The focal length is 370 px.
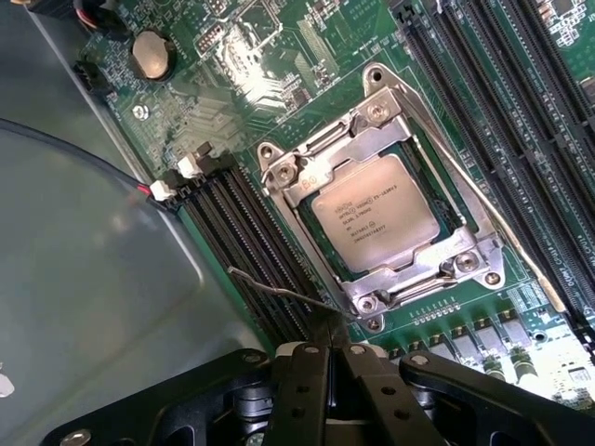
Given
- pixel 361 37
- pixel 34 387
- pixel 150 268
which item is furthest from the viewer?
pixel 150 268

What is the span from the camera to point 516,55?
12.4 centimetres

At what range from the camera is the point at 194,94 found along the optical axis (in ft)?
0.562

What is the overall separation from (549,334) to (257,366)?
0.412 feet

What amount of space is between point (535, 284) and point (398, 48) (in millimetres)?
108

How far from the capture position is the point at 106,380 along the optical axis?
0.426 feet

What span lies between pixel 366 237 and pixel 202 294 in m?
0.089

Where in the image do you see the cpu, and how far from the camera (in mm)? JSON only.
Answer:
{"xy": [371, 211], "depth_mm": 151}

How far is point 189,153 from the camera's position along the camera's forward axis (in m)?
0.180

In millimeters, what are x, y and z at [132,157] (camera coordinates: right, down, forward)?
(-86, -36, 190)

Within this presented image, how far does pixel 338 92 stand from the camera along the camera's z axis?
0.491ft

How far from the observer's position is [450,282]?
0.500 feet

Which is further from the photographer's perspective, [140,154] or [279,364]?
[140,154]

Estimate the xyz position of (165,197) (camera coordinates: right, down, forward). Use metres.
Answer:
(-0.063, -0.014, 0.174)

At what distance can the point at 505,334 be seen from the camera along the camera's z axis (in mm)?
154

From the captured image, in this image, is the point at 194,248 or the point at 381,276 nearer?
the point at 381,276

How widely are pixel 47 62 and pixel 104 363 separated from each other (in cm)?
14.4

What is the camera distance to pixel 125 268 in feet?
0.516
